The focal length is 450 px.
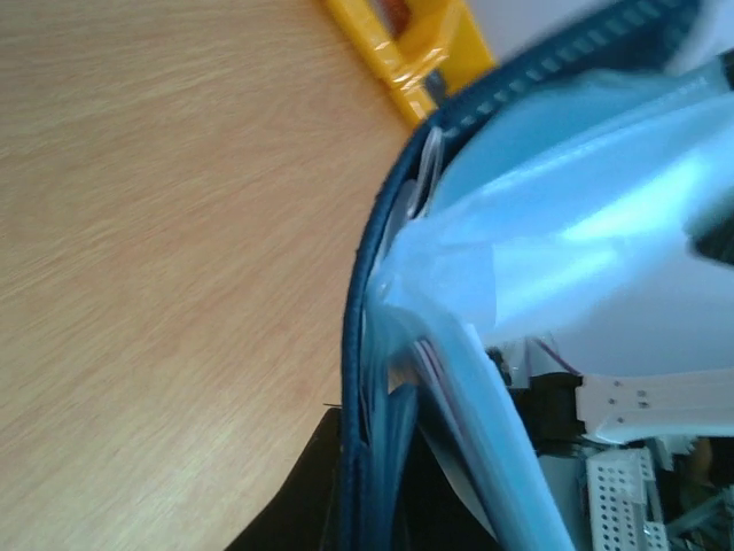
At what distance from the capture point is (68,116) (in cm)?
26.4

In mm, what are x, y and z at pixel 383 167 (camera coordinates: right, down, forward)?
(23, -119, 510)

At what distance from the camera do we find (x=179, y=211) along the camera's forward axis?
309 mm

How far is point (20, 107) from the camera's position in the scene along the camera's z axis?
9.70 inches

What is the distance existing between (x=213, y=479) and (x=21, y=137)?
0.773ft

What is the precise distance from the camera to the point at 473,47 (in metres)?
0.609

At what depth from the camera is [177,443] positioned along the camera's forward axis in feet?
0.925

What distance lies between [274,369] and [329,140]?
0.229m

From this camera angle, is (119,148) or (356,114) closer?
(119,148)

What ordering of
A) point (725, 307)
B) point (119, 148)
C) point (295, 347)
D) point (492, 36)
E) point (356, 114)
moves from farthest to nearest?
point (725, 307), point (492, 36), point (356, 114), point (295, 347), point (119, 148)

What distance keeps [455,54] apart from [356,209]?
0.323 metres

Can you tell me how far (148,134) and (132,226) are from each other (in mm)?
66

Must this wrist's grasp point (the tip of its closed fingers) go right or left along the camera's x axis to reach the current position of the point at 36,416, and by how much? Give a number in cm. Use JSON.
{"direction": "left", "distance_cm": 17.0}

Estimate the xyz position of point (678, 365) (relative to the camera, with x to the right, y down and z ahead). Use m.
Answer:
(0.510, 0.151, 0.720)

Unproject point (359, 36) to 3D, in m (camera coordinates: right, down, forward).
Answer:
(-0.004, -0.248, 0.469)

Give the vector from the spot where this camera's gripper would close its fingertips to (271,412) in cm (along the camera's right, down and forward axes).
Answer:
(-7.1, 7.3, 24.4)

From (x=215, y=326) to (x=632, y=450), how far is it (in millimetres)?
862

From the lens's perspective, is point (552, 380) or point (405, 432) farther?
point (552, 380)

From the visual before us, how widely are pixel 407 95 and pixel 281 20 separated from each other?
0.161 m

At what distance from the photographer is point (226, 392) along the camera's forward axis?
31.5 cm

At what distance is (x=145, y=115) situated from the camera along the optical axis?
11.87 inches

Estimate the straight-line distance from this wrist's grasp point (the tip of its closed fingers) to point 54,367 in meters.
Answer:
0.221

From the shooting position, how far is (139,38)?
12.08 inches

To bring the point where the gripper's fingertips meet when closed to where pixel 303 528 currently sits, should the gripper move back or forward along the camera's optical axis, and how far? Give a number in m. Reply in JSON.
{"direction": "back", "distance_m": 0.043}

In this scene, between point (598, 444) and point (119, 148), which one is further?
point (598, 444)

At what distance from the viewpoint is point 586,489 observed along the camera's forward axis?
770 millimetres

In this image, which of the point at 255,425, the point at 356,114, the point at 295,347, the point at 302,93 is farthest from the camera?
the point at 356,114
